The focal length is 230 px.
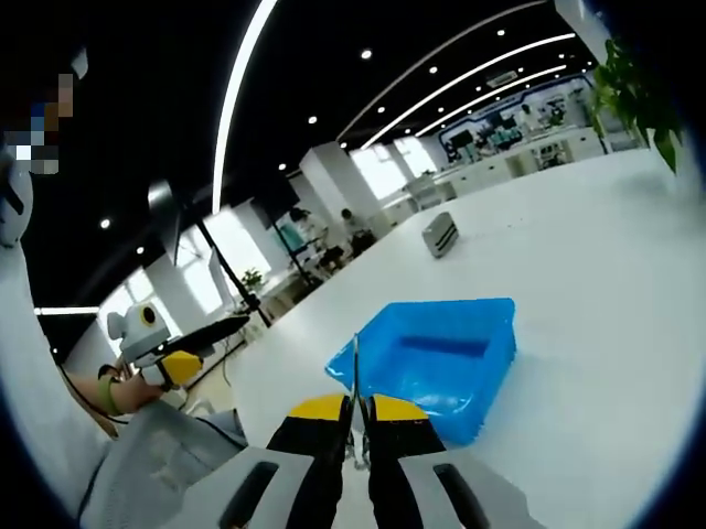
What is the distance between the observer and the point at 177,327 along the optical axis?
10.546ft

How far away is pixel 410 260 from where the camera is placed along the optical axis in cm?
57.1

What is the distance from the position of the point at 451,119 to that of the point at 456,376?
634.1 cm

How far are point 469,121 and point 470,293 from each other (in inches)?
220.88

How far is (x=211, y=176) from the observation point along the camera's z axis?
109.77 inches

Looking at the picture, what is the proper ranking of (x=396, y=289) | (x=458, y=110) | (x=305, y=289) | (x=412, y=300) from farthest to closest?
(x=458, y=110) → (x=305, y=289) → (x=396, y=289) → (x=412, y=300)

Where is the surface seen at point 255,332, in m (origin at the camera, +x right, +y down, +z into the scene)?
(-0.316, 0.153, 0.675)

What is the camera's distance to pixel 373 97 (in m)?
2.966

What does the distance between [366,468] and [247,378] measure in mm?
407

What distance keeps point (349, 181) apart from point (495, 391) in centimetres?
429.6

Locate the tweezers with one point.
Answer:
(355, 380)

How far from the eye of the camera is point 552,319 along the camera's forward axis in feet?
0.557

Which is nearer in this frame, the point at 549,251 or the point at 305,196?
the point at 549,251

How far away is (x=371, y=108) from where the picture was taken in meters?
3.378

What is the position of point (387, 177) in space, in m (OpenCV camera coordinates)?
(0.751, -2.497, 5.079)

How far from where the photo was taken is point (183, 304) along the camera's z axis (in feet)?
10.945

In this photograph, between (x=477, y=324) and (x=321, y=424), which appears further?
(x=477, y=324)

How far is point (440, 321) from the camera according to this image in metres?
0.233
